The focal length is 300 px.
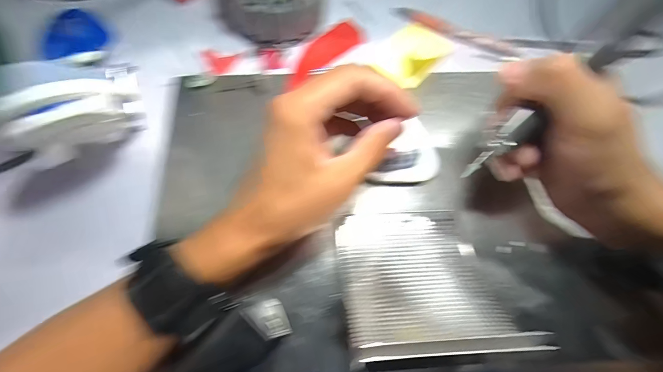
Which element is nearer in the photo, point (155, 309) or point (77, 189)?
point (155, 309)

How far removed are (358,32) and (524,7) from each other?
190 millimetres

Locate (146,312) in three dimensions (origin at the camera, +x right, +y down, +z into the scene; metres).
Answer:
(-0.101, 0.069, 0.162)

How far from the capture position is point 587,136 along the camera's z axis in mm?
161

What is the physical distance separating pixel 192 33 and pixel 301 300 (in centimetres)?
28.4

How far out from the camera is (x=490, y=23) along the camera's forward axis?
0.380m

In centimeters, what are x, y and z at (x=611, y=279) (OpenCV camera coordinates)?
(21.1, 7.1, 22.4)

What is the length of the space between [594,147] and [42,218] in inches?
15.38

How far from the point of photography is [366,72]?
0.565 feet

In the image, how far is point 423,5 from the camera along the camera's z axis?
447 mm

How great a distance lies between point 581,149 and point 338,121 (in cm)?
15.2

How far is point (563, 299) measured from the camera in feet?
0.749

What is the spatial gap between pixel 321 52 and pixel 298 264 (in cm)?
21.5

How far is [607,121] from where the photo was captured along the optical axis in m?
0.154

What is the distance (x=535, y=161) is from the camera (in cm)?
19.5

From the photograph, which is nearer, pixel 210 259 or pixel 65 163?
pixel 210 259

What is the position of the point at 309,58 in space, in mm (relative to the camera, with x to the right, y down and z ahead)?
(-22, -131, 305)

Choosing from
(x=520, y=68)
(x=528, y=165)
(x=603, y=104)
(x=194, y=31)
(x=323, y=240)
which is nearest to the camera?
(x=603, y=104)

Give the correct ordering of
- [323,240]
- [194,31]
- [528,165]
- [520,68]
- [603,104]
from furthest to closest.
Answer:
[194,31], [323,240], [528,165], [520,68], [603,104]

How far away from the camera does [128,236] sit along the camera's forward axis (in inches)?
9.61

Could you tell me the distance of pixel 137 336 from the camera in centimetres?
16.6

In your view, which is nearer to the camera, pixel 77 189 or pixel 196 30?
pixel 77 189

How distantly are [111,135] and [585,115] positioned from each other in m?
0.345
